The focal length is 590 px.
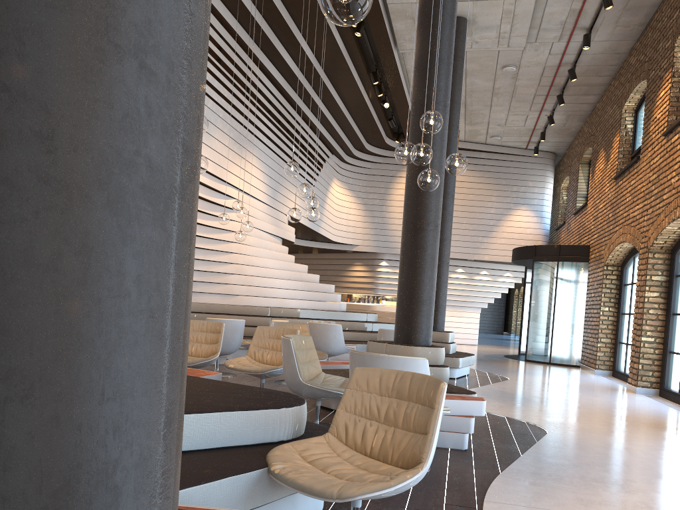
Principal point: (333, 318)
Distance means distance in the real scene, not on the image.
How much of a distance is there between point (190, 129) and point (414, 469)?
1.97 metres

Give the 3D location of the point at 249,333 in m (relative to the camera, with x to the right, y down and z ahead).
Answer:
(-1.44, 0.25, 10.07)

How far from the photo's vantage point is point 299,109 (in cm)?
1282

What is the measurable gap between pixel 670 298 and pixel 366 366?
7036 mm

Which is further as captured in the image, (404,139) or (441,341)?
(404,139)

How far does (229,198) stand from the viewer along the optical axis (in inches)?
382

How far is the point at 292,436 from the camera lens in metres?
2.82

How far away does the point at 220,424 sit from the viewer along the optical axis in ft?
8.38

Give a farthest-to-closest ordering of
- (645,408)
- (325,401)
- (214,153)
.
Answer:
(214,153)
(645,408)
(325,401)

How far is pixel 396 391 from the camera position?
2.72 m

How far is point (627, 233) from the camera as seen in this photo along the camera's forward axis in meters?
10.2

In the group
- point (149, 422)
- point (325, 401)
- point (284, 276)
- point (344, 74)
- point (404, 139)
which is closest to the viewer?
point (149, 422)

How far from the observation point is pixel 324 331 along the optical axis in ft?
28.0

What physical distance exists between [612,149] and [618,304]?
312cm

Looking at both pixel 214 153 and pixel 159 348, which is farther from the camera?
pixel 214 153

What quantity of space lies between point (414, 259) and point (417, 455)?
136 inches

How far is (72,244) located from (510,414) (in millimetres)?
6319

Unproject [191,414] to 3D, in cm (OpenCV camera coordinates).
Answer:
(-60, 41, 248)

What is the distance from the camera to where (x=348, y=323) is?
1121cm

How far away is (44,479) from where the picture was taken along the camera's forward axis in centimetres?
45

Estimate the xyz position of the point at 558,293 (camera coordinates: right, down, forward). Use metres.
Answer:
(5.18, -0.56, 13.45)

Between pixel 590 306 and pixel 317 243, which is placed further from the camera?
pixel 317 243

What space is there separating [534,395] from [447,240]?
3.18 metres
